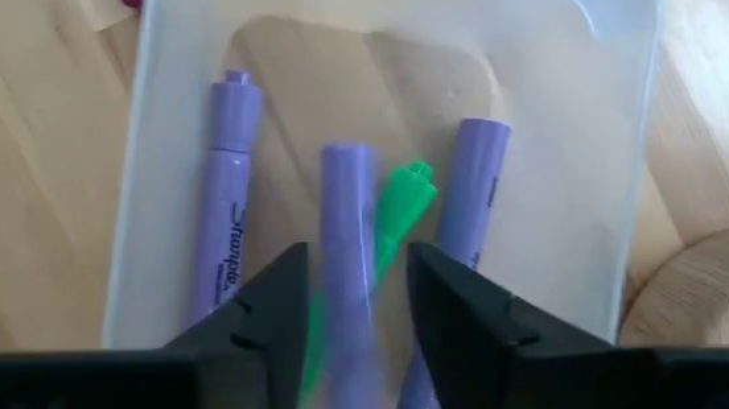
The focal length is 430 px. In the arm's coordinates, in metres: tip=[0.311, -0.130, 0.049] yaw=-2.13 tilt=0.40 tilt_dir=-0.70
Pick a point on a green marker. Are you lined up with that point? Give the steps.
Green marker: pixel (410, 193)
Where the gripper would land: (341, 238)
Gap right in the picture ~ 0.021 m
Gap up in the picture ~ 0.017 m
Picture right, in the arm's axes = (cos(yaw), sin(yaw)) = (cos(-2.13), sin(-2.13)) = (-0.531, -0.848)
Picture up, in the arm's axes = (-sin(yaw), cos(yaw)) = (0.848, -0.531)
Move = gap right * picture right + gap up * picture up = 0.021 * (-0.531, -0.848) + 0.017 * (0.848, -0.531) = (0.003, -0.027) m
Goal = tip + move = (0.311, -0.130) + (0.003, -0.027) = (0.314, -0.157) m
Distance to move = sqrt(0.003**2 + (-0.027)**2) = 0.027 m
Lined up (within 0.02 m)? 0.027 >= 0.02, so no
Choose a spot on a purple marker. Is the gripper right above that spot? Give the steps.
Purple marker: pixel (237, 96)
Where the gripper would land: (341, 238)
Gap right in the picture ~ -0.037 m
Gap up in the picture ~ 0.050 m
Picture right, in the arm's axes = (cos(yaw), sin(yaw)) = (cos(-2.13), sin(-2.13)) = (-0.531, -0.848)
Picture up, in the arm's axes = (-sin(yaw), cos(yaw)) = (0.848, -0.531)
Move = gap right * picture right + gap up * picture up = -0.037 * (-0.531, -0.848) + 0.050 * (0.848, -0.531) = (0.062, 0.005) m
Goal = tip + move = (0.311, -0.130) + (0.062, 0.005) = (0.373, -0.125) m
Distance to move = sqrt(0.062**2 + 0.005**2) = 0.062 m
Lined up (within 0.02 m)? 0.062 >= 0.02, so no
